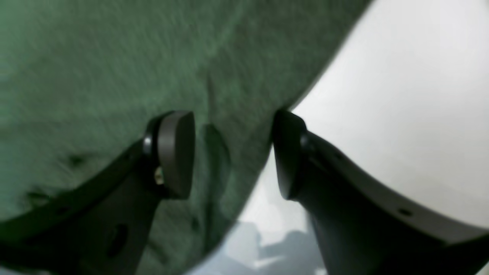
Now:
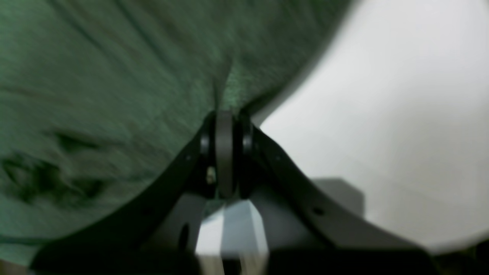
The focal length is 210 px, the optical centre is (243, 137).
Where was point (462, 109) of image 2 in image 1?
out of view
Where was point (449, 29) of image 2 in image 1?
out of view
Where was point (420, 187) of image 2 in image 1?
out of view
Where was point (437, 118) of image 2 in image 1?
out of view
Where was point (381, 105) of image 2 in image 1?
out of view
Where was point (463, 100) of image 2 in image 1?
out of view
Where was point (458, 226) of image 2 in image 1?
out of view
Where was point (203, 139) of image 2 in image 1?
on the gripper
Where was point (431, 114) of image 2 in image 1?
out of view
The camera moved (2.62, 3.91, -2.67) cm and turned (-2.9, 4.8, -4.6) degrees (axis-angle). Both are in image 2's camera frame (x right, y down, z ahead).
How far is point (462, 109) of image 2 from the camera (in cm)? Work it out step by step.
In image 1: out of view, so can't triangulate
Depth by eye: about 10.8 cm
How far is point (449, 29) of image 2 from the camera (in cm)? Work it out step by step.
In image 1: out of view, so can't triangulate
Depth by eye: about 10.7 cm
